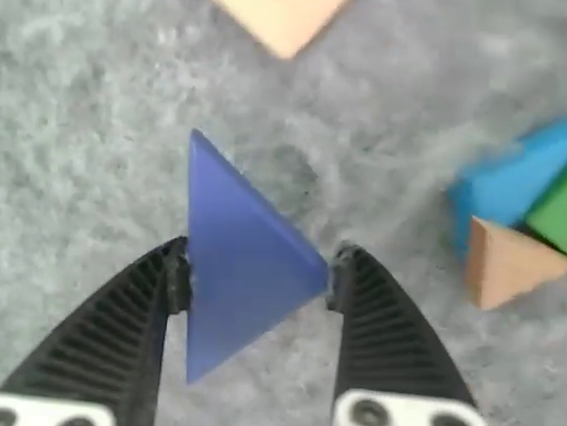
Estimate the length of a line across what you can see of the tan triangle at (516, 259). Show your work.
Actual size ≈ 2.2 cm
Opposite edges: (500, 305), (525, 235)
Size in pixels = √((525 − 500)² + (305 − 235)²) = 74 px
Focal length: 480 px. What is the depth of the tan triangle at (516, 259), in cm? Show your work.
Depth = focal length × actual size / size in pixels = 480 × 2.2 / 74 = 14.3 cm
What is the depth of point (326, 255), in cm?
14.7
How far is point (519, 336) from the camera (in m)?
0.161
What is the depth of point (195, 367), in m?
0.147
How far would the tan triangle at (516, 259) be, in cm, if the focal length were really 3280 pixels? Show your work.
Depth = focal length × actual size / size in pixels = 3280 × 2.2 / 74 = 97.5 cm
